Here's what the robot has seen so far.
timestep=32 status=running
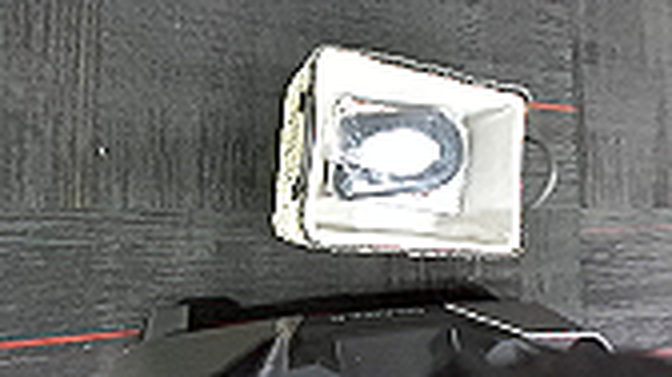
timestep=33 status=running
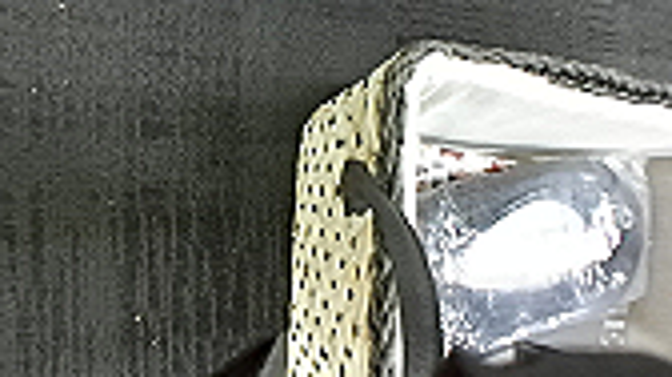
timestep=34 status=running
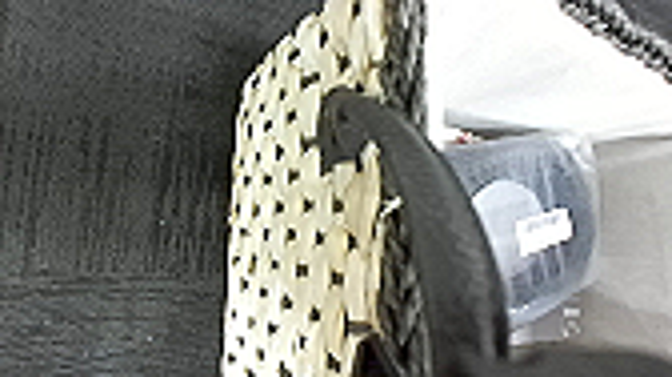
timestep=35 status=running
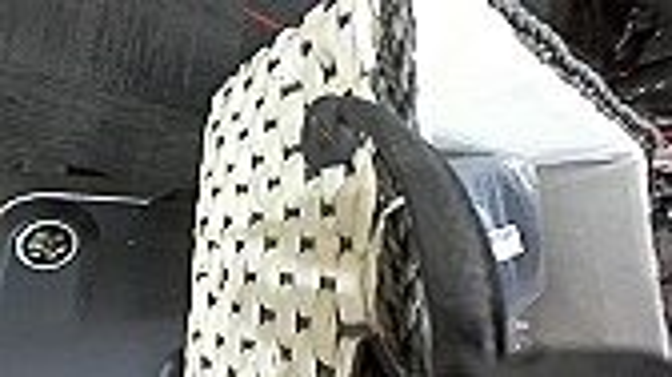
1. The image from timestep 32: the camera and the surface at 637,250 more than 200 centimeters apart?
no
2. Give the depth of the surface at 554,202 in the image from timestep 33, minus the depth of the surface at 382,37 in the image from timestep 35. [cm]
18.6
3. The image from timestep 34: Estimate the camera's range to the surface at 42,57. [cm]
39.1
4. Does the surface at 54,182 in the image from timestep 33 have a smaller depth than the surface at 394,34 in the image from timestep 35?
no
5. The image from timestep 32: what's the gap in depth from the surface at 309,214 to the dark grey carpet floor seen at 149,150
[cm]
9.4
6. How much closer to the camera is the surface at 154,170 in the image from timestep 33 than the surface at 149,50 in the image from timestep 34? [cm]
14.6
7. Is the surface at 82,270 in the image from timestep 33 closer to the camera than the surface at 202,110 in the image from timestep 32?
yes
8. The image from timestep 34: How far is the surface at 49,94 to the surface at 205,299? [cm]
30.3
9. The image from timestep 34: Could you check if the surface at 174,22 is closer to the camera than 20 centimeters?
no
